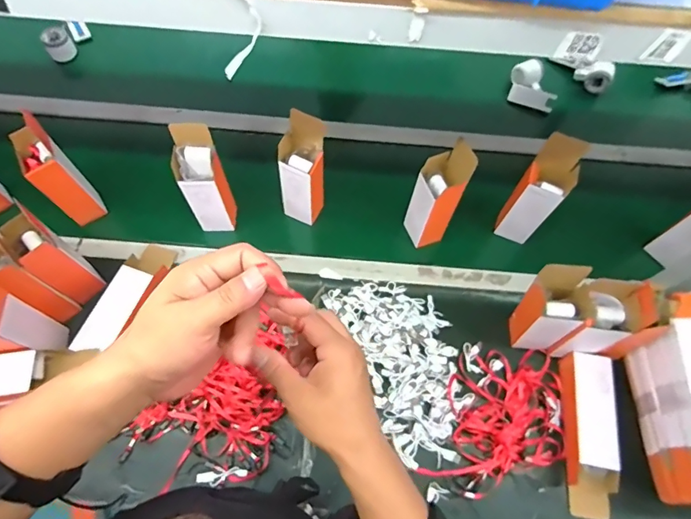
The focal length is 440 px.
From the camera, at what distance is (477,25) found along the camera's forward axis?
16.03 inches

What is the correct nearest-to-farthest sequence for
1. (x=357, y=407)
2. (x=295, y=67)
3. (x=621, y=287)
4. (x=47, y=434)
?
(x=47, y=434) → (x=357, y=407) → (x=621, y=287) → (x=295, y=67)

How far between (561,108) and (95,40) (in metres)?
1.207

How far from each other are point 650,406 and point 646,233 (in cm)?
51.4

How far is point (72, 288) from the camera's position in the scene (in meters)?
0.713

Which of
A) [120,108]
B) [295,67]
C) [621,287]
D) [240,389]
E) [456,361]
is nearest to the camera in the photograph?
[621,287]

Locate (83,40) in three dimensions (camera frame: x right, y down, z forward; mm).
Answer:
(-668, -558, 1121)

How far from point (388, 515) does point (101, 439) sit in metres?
0.225

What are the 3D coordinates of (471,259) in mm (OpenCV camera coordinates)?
(356, -1, 1236)

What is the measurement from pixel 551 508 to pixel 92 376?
71.7 centimetres

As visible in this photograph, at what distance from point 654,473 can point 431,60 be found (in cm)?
104.2

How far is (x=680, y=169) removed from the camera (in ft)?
3.271

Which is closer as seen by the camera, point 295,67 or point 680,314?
point 680,314

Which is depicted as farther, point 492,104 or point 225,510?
point 492,104

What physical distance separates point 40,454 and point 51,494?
51 millimetres

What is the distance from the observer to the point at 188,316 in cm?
28.7

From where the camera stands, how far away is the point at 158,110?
41.67 inches

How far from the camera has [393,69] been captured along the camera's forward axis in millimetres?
1206

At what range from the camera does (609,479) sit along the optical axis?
0.691 m

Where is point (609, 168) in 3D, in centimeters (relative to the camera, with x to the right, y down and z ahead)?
(66.2, -22.9, 110.3)

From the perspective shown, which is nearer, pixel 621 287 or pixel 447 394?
pixel 621 287

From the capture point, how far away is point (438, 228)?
84.9 centimetres

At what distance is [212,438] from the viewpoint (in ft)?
2.376
